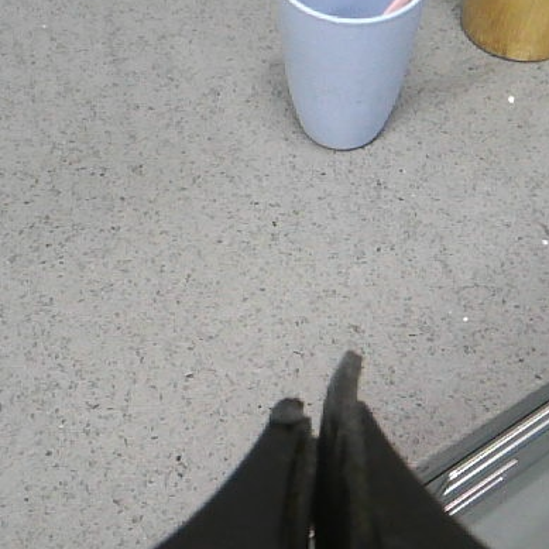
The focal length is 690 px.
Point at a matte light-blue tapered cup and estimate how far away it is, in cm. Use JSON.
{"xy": [347, 51], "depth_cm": 34.5}
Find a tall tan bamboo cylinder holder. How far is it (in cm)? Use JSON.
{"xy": [517, 20], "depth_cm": 44.8}
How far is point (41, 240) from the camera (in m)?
0.389
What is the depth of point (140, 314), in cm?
36.8
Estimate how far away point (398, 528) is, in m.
0.078
